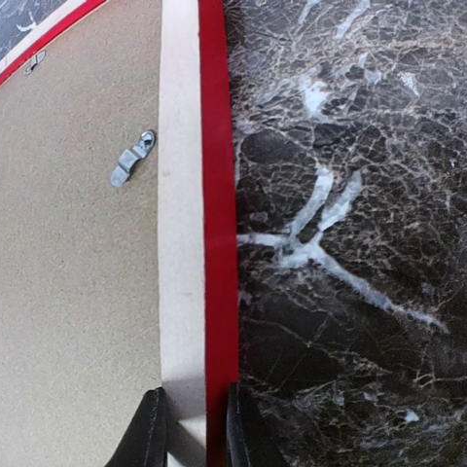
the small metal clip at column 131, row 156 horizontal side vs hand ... left
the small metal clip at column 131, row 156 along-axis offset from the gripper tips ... 2 in
